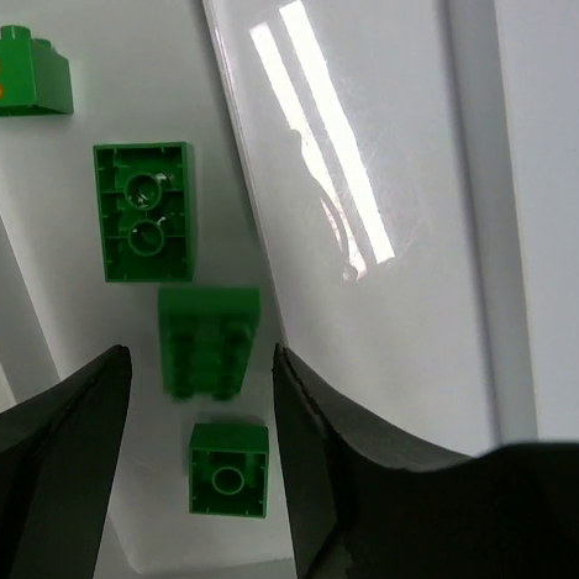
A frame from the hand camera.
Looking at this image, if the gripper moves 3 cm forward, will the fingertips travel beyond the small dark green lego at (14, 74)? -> Nope.
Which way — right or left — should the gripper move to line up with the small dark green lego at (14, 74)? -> Left.
